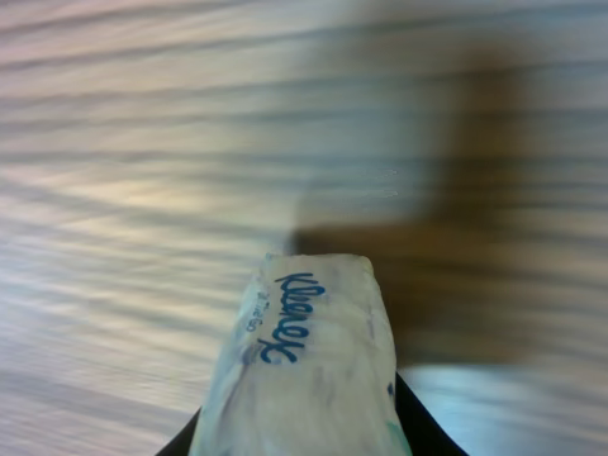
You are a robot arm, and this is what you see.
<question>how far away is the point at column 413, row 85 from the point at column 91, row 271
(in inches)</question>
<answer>Straight line: 3.9 inches.</answer>
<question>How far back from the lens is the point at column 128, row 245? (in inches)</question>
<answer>The depth is 4.4 inches.</answer>
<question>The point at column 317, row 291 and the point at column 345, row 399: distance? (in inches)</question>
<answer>approx 0.9 inches</answer>
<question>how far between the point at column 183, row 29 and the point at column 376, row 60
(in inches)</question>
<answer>Close to 1.7 inches.</answer>
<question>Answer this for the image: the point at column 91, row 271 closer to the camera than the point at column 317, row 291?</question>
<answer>No</answer>
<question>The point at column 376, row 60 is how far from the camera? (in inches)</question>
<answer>Close to 3.1 inches.</answer>
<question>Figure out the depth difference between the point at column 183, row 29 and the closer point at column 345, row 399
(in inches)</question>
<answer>Roughly 1.1 inches.</answer>
